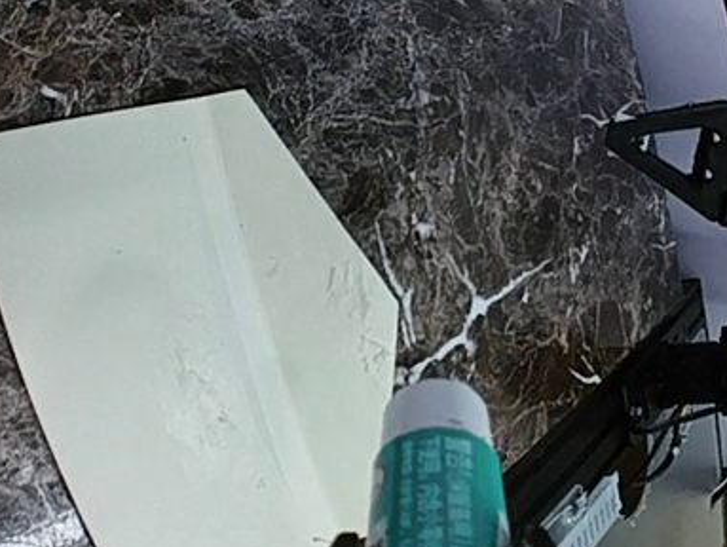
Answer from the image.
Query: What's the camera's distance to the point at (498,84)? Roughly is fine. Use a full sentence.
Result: The range from the camera to the point at (498,84) is 441 millimetres.
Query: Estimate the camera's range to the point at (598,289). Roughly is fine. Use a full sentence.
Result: Along the camera's viewing axis, the point at (598,289) is 532 millimetres out.
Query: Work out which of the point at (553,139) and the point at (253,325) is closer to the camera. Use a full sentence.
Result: Comparing the point at (553,139) and the point at (253,325), the smaller distance from the camera belongs to the point at (253,325).
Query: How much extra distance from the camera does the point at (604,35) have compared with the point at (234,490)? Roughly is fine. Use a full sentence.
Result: Along the optical axis, the point at (604,35) is offset behind the point at (234,490) by 342 millimetres.
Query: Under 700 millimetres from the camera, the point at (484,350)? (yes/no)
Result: Yes
